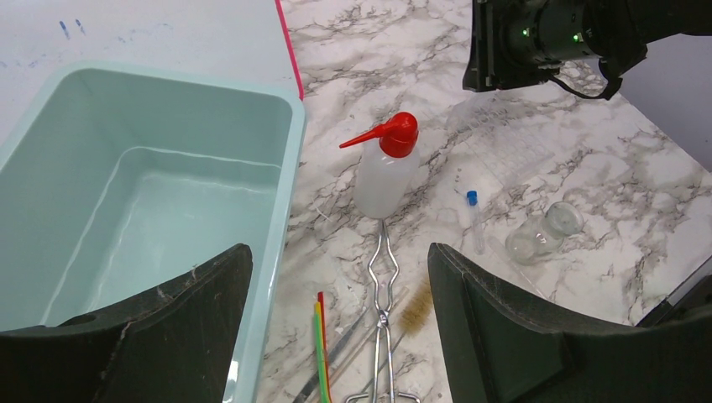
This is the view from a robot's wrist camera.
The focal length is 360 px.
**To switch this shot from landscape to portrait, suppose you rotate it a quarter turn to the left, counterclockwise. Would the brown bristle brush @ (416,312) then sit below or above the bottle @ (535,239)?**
Below.

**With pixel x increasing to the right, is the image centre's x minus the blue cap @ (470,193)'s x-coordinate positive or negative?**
Negative.

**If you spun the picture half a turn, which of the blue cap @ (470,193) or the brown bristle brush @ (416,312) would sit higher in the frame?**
The brown bristle brush.

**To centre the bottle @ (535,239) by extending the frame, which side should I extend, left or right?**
Right.

